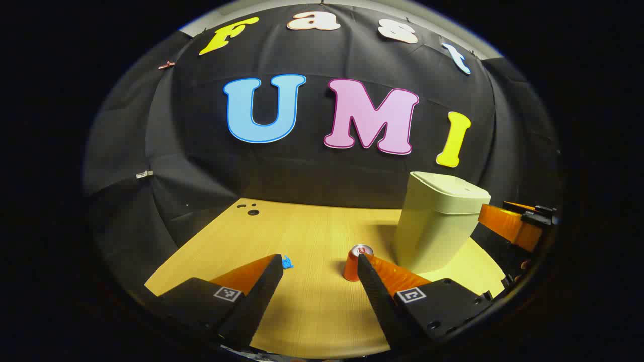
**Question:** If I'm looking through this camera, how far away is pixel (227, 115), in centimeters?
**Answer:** 51.5 cm

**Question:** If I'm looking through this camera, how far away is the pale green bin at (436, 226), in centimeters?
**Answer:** 27.6 cm

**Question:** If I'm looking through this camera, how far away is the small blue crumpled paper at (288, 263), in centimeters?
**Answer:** 39.9 cm

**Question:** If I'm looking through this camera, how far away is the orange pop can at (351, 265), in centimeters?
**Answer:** 33.3 cm

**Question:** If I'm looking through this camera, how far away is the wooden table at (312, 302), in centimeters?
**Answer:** 28.2 cm

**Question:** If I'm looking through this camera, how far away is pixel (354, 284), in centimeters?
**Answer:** 34.1 cm

